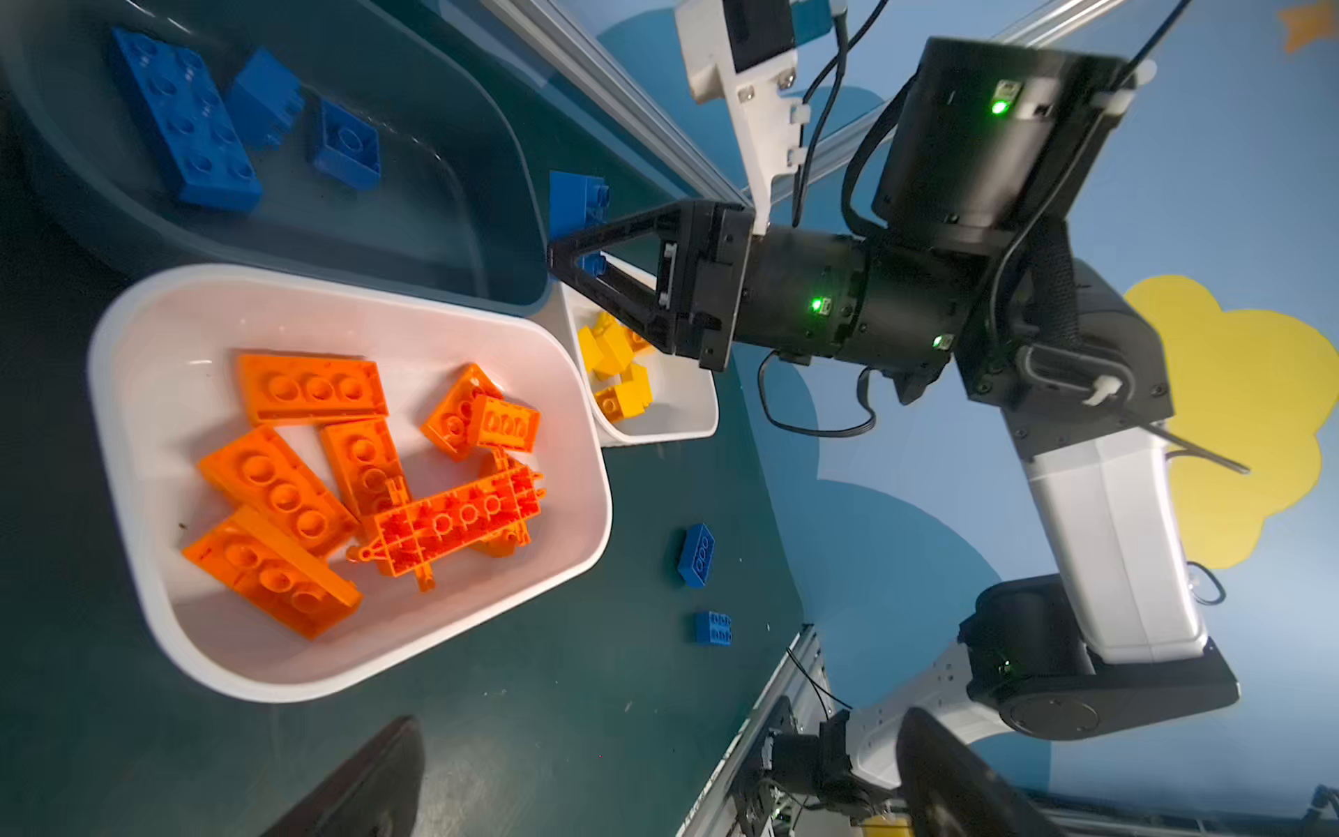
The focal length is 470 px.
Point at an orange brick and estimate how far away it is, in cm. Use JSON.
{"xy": [295, 390], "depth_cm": 24.0}
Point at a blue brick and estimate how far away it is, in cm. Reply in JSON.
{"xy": [160, 74], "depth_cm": 21.0}
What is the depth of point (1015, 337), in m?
0.20
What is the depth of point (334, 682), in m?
0.18
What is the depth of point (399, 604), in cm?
26.7
